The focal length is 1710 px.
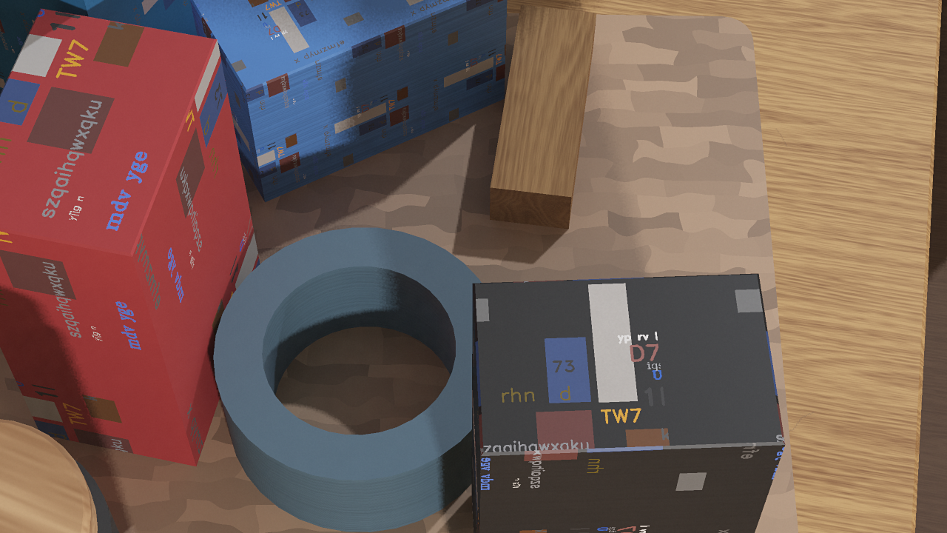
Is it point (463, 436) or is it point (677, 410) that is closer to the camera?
point (677, 410)

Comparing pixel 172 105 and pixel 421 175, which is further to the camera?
pixel 421 175

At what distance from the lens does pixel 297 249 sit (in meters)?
0.697

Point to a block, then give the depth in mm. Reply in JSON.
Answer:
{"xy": [543, 118], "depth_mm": 762}

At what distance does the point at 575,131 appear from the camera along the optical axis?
2.487ft

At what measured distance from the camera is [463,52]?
75.4cm

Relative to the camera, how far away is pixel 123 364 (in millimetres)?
632

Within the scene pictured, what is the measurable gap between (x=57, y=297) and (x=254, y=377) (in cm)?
9.5

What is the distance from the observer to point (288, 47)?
2.335ft

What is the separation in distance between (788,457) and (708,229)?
0.114 metres

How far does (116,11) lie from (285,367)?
0.168 meters

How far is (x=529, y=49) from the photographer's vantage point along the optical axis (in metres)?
0.783

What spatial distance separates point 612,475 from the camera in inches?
21.17

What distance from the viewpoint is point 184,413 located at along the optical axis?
0.663 meters

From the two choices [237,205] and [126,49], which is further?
[237,205]

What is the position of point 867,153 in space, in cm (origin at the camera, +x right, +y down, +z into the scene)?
(18.0, -5.2, 78.3)

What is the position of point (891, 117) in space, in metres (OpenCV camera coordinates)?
(0.194, -0.069, 0.794)

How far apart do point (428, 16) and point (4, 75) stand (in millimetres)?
176
